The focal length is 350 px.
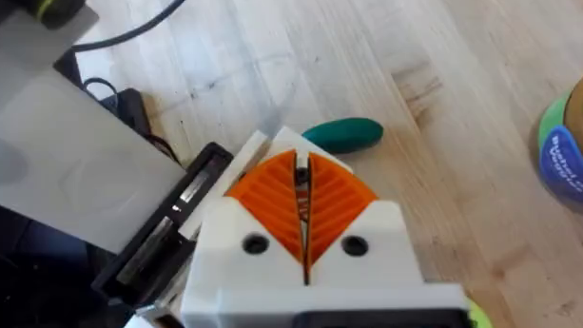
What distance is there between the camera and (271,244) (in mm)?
117

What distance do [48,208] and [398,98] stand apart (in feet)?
1.09

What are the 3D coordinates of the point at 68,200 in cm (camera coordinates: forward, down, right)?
(15.3, 1.6, -9.7)

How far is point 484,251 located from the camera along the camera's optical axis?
0.34m

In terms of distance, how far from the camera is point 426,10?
397mm

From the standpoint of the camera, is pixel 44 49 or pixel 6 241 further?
pixel 6 241

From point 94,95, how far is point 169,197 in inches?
12.62

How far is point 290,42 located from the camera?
0.41m

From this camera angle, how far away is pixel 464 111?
14.47 inches

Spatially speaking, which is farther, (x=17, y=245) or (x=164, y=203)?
(x=17, y=245)

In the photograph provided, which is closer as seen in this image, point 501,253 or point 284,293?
point 284,293

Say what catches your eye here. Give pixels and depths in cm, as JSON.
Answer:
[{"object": "green vegetable", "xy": [344, 134], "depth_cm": 35.2}]

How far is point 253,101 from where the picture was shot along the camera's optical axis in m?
0.41

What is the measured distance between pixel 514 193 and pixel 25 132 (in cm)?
38.8

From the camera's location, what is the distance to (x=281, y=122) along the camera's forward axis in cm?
39.6

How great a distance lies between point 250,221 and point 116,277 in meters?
0.10

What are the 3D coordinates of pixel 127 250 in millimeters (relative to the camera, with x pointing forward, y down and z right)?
(181, 45, -84)

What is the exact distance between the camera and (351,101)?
38.8 cm
